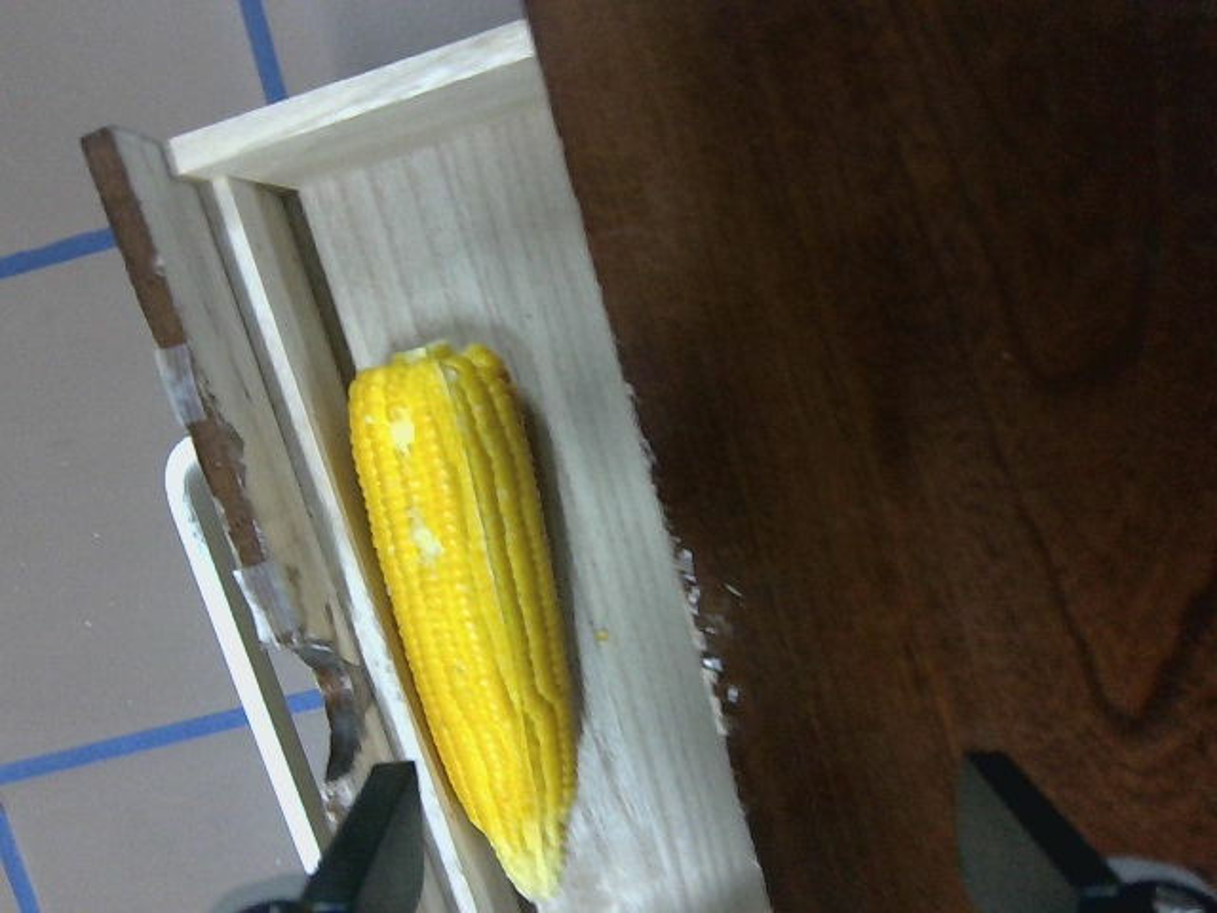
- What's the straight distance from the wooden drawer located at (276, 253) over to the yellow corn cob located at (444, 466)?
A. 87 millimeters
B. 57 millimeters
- A
